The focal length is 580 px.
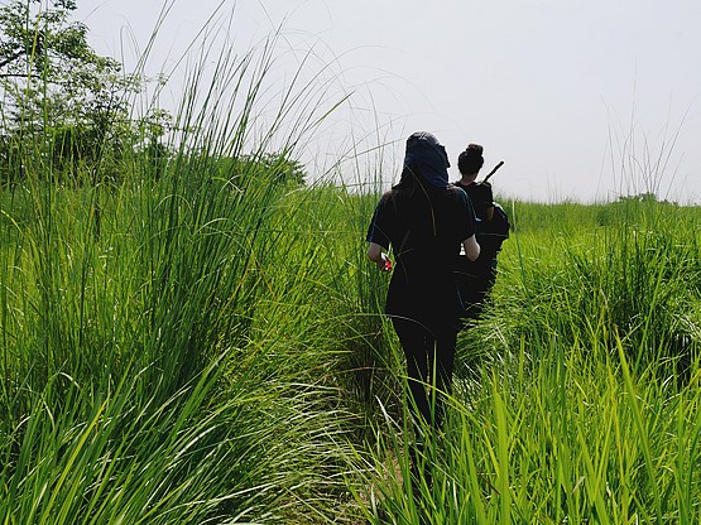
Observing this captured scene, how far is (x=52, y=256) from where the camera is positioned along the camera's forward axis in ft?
5.26

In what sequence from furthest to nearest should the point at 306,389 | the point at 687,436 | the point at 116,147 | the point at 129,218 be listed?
the point at 306,389 → the point at 116,147 → the point at 129,218 → the point at 687,436

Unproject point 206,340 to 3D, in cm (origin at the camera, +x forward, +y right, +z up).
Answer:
(184, -44, -24)

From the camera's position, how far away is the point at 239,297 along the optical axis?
2015 mm

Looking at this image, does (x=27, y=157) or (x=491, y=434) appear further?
(x=27, y=157)

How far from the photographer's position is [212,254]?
1.83 m

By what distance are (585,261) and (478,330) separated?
0.75 metres

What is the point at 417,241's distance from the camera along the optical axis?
2406mm

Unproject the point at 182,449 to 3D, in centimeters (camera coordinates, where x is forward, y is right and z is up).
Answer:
(149, -42, -47)

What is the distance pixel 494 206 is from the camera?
3.35 m

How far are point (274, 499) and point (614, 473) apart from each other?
1108mm

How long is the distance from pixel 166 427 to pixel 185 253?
0.49 meters

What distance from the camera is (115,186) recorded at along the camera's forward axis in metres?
2.20

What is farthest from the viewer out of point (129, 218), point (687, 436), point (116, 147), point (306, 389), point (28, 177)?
point (306, 389)

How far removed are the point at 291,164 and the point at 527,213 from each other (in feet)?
24.5

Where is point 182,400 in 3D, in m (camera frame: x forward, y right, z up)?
(1.72, -0.48, -0.40)

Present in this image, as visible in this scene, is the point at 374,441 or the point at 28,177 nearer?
the point at 28,177

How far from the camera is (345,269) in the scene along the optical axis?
318 centimetres

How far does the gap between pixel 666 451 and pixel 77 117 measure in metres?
1.93

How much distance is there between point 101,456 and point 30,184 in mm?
746

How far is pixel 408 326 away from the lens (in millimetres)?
2435

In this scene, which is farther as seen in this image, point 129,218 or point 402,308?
point 402,308

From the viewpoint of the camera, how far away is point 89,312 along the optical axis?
1.67 metres
